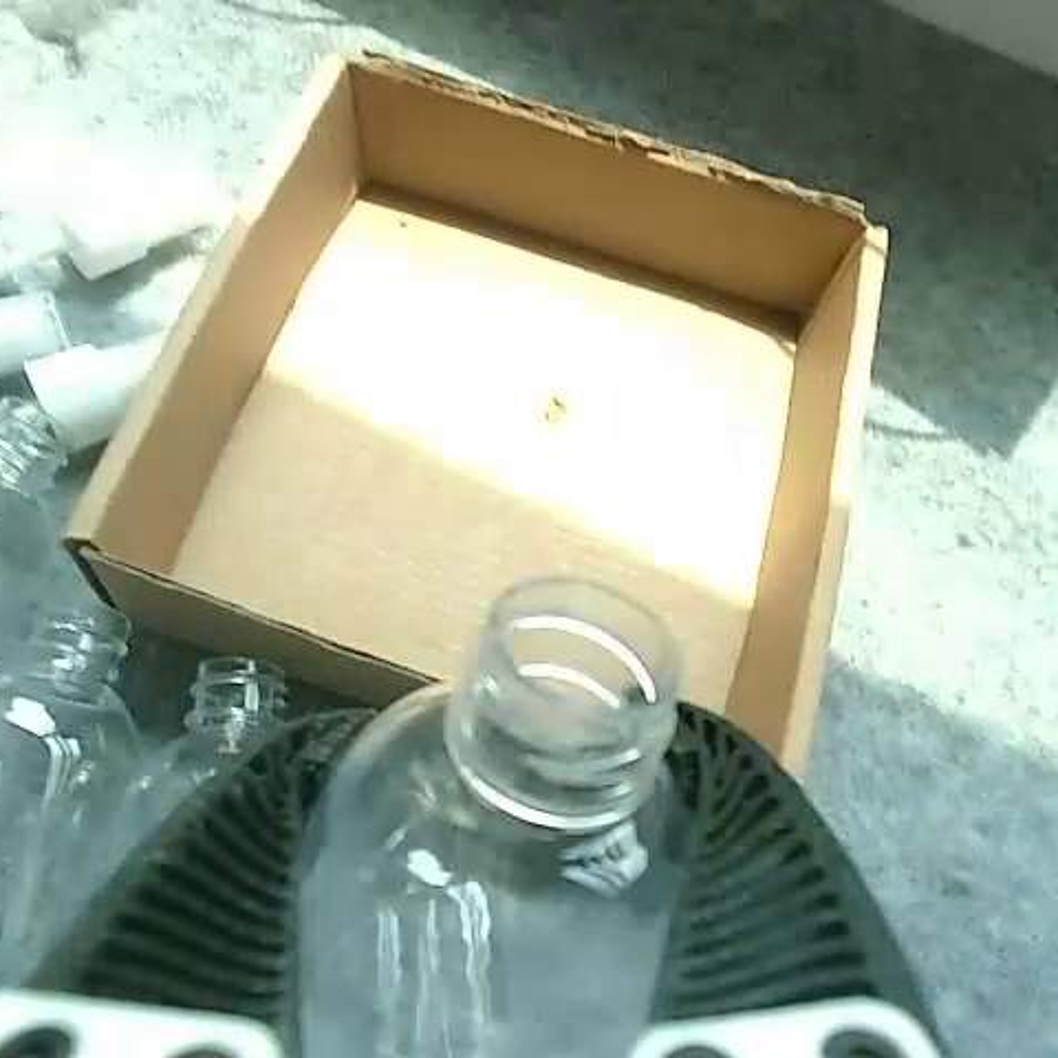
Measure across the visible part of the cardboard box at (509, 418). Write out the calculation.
True size ~ 15.4 cm
Endpoints: (179, 319), (846, 520)
Apparent size = sqrt((846 - 179)**2 + (520 - 319)**2) = 697 px
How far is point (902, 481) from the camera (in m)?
0.28
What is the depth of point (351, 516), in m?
0.25
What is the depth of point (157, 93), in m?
0.30
